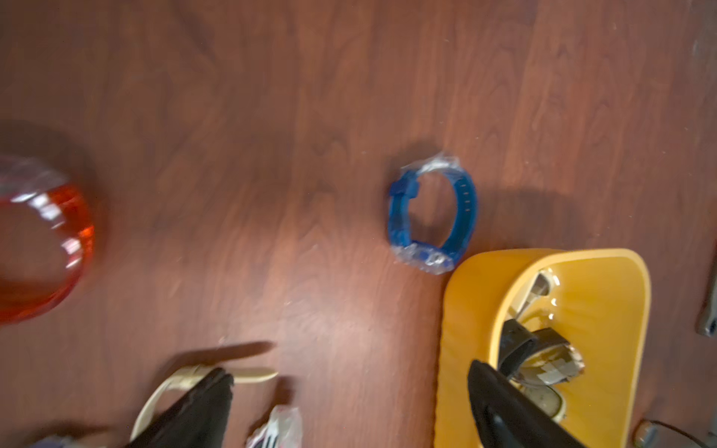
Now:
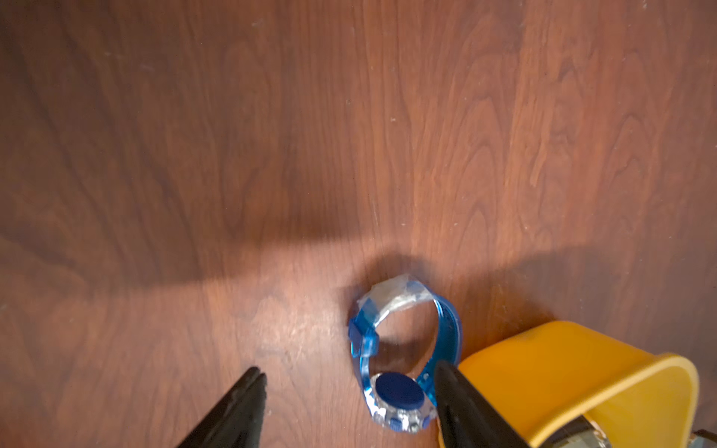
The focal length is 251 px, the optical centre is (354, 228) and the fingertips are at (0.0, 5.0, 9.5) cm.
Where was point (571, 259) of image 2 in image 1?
[557, 204]
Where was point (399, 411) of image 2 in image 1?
[426, 249]
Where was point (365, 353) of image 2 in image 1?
[407, 193]
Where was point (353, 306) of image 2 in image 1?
[395, 174]
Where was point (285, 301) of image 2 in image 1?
[348, 149]
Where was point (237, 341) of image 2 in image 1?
[307, 170]
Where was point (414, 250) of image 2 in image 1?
[446, 147]
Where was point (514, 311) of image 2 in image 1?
[511, 232]
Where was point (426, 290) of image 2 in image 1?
[457, 161]
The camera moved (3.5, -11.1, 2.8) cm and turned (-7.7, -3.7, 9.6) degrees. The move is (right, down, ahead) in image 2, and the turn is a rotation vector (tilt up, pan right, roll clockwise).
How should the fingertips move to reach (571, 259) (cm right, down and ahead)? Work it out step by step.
In image 1: (557, 204)
Lens distortion: small
Corrected for the turn = (557, 204) rotated by (7.7, 3.7, -9.6) degrees = (582, 129)
Disparity in y = 129 - 259 = -130 px
Pixels from centre = 129 - 228 = -99 px
Depth = (focal length × move down - pixels from centre × move ahead) / disparity = (251 × (-11.1) - (-99) × 2.8) / (-130) = (-2786.1 - (-277.2)) / (-130) = -2508.9 / (-130) = 19.3 cm
Right of the camera ≈ 16.8 cm
Down from the camera ≈ 2.2 cm
From the fingertips = (right, down, depth) - fingertips = (16.8, 2.2, 19.3) - (0.0, 5.0, 9.5) = (16.8, -2.8, 9.8) cm
Would closing now pinch that exact spot? no
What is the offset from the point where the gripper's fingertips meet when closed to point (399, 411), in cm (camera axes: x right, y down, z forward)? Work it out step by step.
In image 1: (426, 249)
Lens distortion: small
Corrected for the turn = (426, 249) rotated by (7.7, 3.7, -9.6) degrees = (444, 201)
Disparity in y = 201 - 411 = -210 px
Pixels from centre = 201 - 228 = -27 px
Depth = (focal length × move down - pixels from centre × move ahead) / disparity = (251 × (-11.1) - (-27) × 2.8) / (-210) = (-2786.1 - (-75.6)) / (-210) = -2710.5 / (-210) = 12.9 cm
Right of the camera ≈ 2.3 cm
Down from the camera ≈ 8.8 cm
From the fingertips = (right, down, depth) - fingertips = (2.3, 8.8, 12.9) - (0.0, 5.0, 9.5) = (2.3, 3.8, 3.4) cm
Would closing now pinch that exact spot? no
